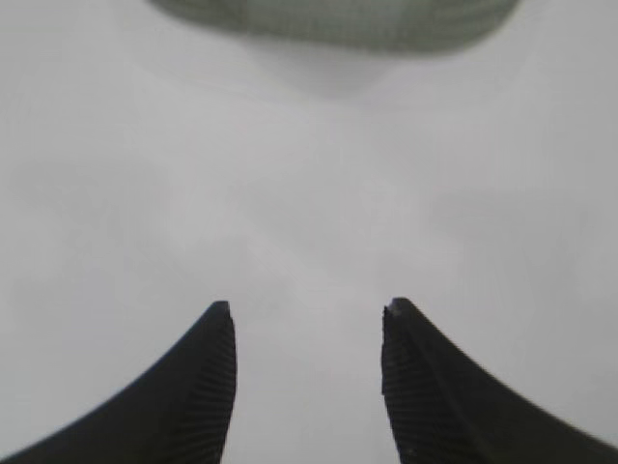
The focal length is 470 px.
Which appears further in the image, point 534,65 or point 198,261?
point 198,261

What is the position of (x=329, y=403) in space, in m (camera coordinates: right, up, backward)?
(0.012, -0.123, -0.308)

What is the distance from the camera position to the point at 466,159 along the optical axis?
27.0 cm

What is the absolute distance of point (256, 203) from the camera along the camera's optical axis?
0.280 metres

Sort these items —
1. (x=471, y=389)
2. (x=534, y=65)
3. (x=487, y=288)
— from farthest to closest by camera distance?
(x=487, y=288) → (x=534, y=65) → (x=471, y=389)

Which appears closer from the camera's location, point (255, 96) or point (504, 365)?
point (255, 96)

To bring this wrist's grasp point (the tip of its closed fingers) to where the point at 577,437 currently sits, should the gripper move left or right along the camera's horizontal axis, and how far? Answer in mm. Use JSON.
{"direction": "right", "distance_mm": 37}

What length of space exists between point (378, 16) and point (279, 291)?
167 mm

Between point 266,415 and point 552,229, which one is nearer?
point 552,229

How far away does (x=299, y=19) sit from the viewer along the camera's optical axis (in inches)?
10.01

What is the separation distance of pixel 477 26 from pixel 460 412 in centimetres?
23.4

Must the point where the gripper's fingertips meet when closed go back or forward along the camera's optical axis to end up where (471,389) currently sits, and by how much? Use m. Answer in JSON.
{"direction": "back", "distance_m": 0.043}

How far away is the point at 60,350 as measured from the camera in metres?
0.305

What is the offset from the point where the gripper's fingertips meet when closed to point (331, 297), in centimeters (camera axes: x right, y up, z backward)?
(1.4, -2.6, -17.0)

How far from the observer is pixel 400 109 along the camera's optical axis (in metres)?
0.265

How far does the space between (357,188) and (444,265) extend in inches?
2.77

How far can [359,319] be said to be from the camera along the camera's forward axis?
0.965ft

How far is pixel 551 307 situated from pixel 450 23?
17.6cm

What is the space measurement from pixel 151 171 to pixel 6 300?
0.126 meters

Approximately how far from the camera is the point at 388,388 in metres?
0.112

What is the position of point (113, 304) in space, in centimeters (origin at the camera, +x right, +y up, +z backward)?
(-12.3, -5.6, -29.7)

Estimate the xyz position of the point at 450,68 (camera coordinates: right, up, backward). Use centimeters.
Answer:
(7.6, 7.9, -26.0)

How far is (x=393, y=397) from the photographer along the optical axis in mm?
108

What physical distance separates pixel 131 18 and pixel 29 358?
22.0 centimetres

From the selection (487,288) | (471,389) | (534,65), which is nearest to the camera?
(471,389)

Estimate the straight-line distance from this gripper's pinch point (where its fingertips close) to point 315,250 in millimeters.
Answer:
164

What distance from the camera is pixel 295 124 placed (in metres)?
0.269
